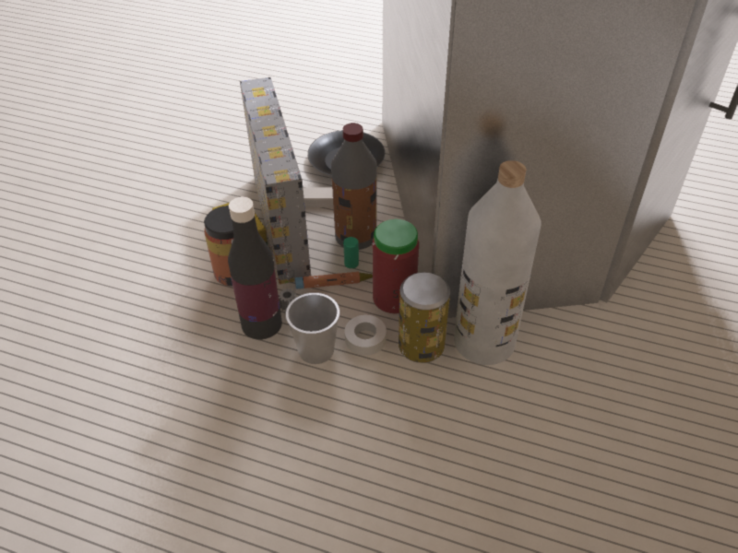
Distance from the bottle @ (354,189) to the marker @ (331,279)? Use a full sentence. The direct distance between the marker @ (331,279) and the bottle @ (354,189) works out to 0.142 m.
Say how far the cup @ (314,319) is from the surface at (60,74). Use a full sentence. The real-world distance between the cup @ (314,319) and the surface at (60,74) is approximately 0.926 m.
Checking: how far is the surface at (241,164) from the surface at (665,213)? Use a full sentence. The straight-line distance between the surface at (241,164) and the surface at (665,213) is 0.736 m.
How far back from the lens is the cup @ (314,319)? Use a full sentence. The range from the camera to the cup @ (314,319) is 1.052 m.
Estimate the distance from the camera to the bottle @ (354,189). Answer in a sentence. The distance between the camera and the bottle @ (354,189) comes out to 1.110 m.
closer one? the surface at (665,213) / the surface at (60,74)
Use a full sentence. Weighing the surface at (665,213) against the surface at (60,74) for camera distance, the nearer is the surface at (665,213).
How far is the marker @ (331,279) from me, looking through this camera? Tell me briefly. The camera is separated from the marker @ (331,279) by 1.134 m.
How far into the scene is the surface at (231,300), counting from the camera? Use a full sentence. Looking through the camera, the surface at (231,300) is about 1.127 m away.
